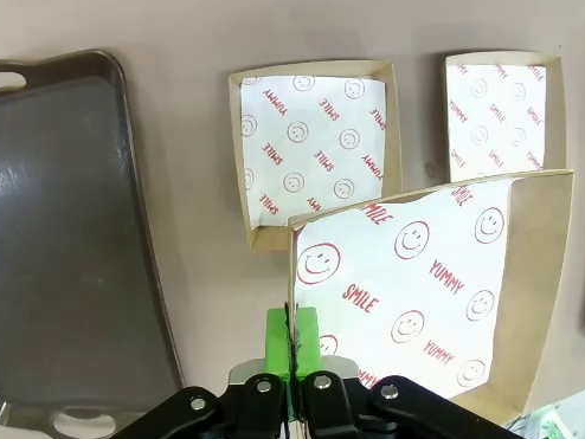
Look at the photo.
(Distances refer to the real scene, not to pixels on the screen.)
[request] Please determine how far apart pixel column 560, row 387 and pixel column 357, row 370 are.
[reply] 21.3 inches.
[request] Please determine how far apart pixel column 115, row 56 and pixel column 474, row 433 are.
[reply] 14.2 inches.
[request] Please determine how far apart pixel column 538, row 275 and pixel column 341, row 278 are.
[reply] 4.0 inches.
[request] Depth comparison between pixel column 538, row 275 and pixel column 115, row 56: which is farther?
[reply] Pixel column 115, row 56.
